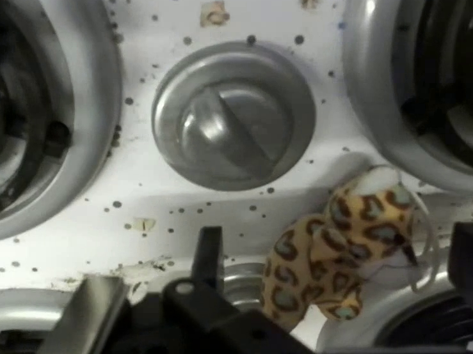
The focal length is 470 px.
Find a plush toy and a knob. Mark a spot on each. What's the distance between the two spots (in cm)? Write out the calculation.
Plush toy: pixel (342, 243), depth ≈ 15.0 cm
Knob: pixel (233, 106), depth ≈ 14.3 cm
Gap across the image ≈ 5.5 cm
Depth gap = 15.0 - 14.3 = 0.7 cm
Straight-line distance = sqrt(gap across the image^2 + depth gap^2) = sqrt(5.5^2 + 0.7^2) = 5.5 cm
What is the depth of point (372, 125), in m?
0.145
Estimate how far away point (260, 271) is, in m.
0.186
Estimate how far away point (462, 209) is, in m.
0.181
